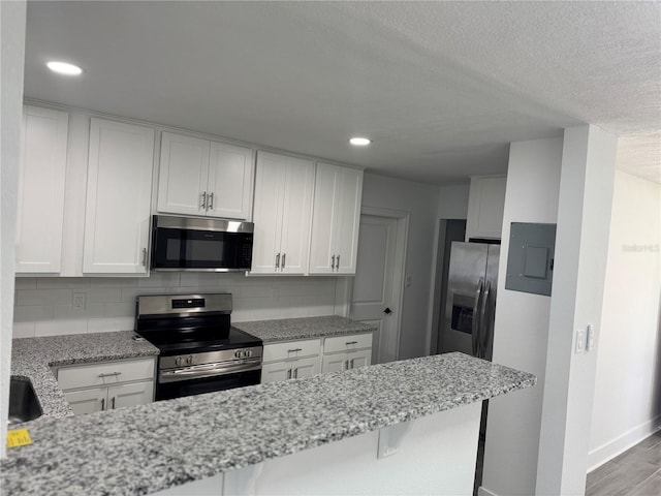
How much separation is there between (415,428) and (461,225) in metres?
4.05

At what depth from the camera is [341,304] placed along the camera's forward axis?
4.61 metres

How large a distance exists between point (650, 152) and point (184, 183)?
10.3 feet

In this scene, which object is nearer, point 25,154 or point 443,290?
point 25,154

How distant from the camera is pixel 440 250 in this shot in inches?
209

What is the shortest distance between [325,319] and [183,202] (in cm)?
178

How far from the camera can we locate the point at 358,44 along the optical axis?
1620mm

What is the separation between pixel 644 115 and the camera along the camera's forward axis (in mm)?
2219

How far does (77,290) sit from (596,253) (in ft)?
10.8

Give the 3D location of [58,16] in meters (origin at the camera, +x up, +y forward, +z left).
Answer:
(0.79, 1.55, 0.92)

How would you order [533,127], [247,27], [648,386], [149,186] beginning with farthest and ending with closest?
[648,386], [149,186], [533,127], [247,27]

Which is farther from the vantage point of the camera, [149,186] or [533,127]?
[149,186]

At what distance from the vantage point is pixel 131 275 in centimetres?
307

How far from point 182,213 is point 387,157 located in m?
1.67

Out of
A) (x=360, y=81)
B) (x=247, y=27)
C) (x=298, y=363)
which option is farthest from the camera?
(x=298, y=363)

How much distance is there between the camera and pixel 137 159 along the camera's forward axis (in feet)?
9.93

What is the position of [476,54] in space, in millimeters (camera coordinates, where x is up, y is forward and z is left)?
(685, 1618, -517)

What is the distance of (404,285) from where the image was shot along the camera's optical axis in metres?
5.08

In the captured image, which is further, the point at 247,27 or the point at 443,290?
the point at 443,290

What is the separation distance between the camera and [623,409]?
13.3 ft

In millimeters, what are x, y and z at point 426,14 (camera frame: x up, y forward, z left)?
(697, 1369, -286)

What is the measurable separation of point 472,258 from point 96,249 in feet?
9.41

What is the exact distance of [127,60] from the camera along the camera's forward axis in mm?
1914
